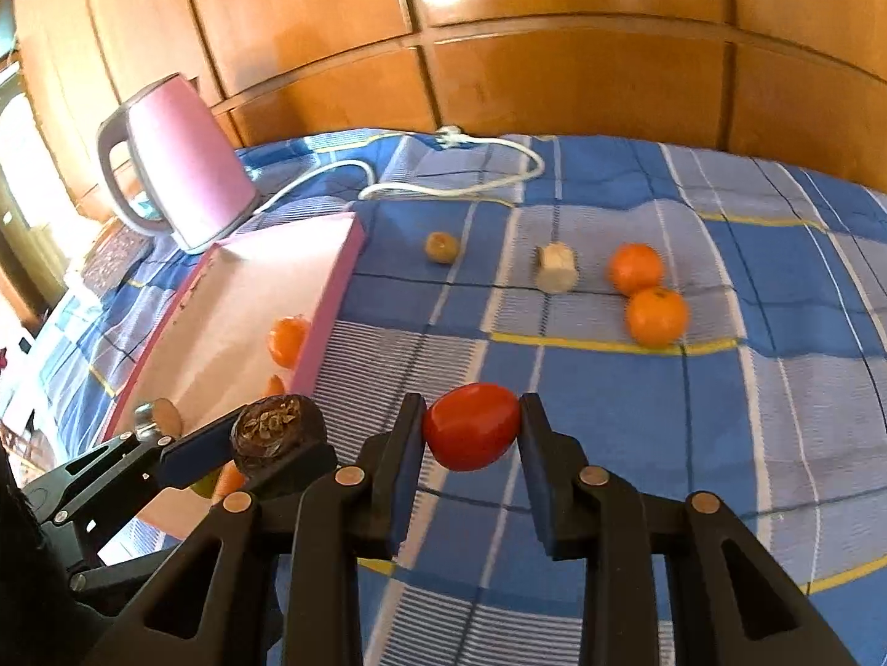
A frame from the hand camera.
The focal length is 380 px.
Query: Suppose a hand passes sideways just in front of the lens, blocking the red tomato at (470,426) later than the pink kettle. From which side, right or left, did it enter?
Result: left
Query: If a cursor moved straight across the picture from right to left, would it pass the red tomato at (470,426) before the pink kettle?
Result: yes
Query: If a radar at the camera scanned the scene, which of the red tomato at (470,426) or the pink kettle would give the longer echo delay?
Result: the pink kettle
Query: Flicking between left and right images of a stereo camera here, which would appear to jump less: the red tomato at (470,426) or the pink kettle?
Result: the pink kettle
